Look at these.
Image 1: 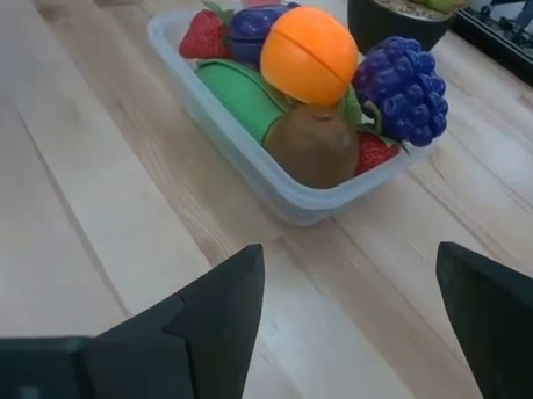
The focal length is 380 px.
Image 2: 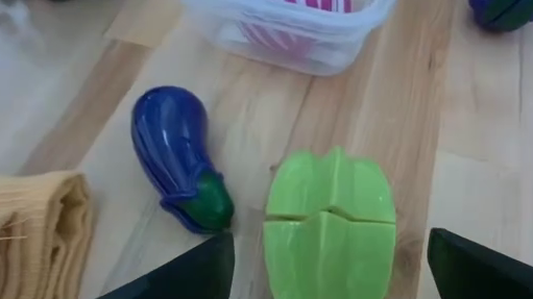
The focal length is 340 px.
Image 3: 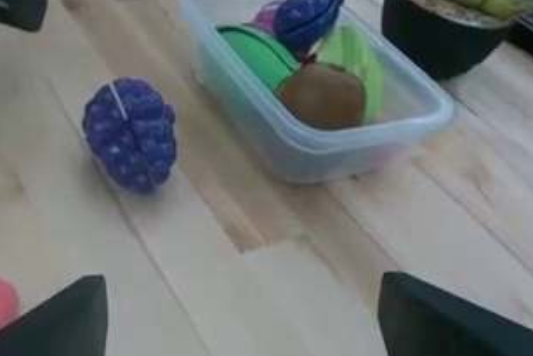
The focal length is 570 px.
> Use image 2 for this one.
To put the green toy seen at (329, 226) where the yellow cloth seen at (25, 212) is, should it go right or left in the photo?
Left.
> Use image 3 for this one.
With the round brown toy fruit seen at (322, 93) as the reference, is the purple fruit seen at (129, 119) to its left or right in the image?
Left.
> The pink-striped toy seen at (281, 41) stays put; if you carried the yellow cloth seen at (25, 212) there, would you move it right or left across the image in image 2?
Right.
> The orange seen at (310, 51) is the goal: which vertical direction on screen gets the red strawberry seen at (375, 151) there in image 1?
Up.
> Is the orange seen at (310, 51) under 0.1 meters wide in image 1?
Yep.
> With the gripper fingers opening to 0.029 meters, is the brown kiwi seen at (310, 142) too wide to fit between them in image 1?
Yep.
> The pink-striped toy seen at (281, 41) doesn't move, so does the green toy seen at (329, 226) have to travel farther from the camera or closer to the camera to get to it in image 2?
Farther.
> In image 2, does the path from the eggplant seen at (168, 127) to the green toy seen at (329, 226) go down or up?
Down.
